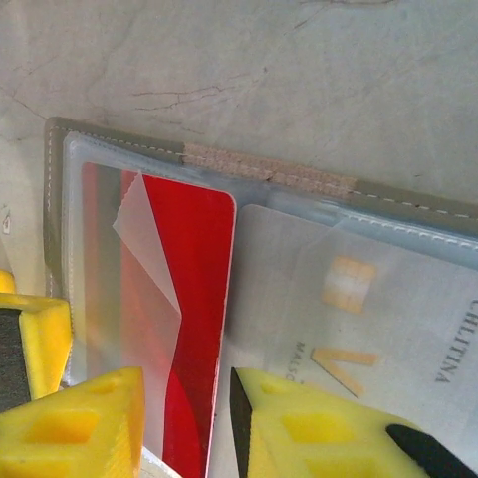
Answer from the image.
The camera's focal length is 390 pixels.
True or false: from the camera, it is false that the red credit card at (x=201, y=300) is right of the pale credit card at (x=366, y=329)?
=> true
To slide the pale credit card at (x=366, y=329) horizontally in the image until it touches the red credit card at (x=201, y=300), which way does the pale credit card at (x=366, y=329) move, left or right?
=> left
